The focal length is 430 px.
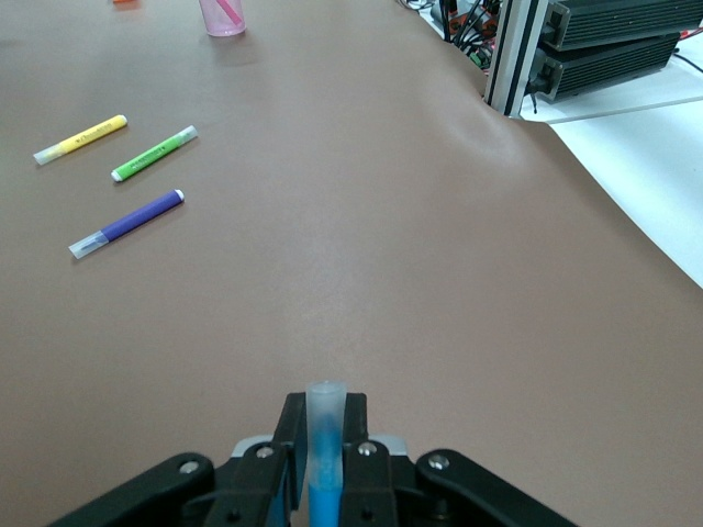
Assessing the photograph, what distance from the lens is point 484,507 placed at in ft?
0.305

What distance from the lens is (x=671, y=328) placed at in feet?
1.191

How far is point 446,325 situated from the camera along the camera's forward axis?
0.373m

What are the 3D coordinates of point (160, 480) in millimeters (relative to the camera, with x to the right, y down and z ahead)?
(-48, 54, 105)

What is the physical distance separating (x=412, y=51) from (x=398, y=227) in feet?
1.555

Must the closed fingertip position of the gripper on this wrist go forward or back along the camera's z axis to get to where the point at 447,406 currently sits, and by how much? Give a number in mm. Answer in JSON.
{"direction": "forward", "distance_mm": 160}

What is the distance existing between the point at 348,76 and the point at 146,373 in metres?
0.565

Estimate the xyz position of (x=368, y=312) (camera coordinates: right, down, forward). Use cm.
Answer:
(1.3, 4.3, 38.6)

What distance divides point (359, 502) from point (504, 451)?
0.250 metres

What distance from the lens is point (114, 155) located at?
0.573 m

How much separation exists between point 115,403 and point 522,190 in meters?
0.460

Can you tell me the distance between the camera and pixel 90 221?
48.3 centimetres

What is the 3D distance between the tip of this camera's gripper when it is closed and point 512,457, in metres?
0.197

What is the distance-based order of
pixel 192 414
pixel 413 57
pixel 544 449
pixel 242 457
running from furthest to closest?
1. pixel 413 57
2. pixel 192 414
3. pixel 544 449
4. pixel 242 457

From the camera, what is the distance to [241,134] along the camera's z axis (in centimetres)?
59.7

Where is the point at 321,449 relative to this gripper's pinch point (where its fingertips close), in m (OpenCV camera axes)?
(0.000, 0.003, -0.021)

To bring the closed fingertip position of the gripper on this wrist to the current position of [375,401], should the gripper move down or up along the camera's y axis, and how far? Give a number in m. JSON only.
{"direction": "down", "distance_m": 0.046}

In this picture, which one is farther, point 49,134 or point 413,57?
point 413,57

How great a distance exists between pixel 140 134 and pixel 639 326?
0.653m

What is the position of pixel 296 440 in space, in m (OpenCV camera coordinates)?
(-0.018, 0.054, 0.130)

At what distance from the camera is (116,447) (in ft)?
1.022

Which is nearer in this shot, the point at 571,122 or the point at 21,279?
the point at 21,279

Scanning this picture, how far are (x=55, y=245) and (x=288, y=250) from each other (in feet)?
0.846

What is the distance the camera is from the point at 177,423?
323mm

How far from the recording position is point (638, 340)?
357mm

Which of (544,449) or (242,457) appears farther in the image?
(544,449)

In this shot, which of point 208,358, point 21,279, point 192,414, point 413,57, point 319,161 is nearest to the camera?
point 192,414
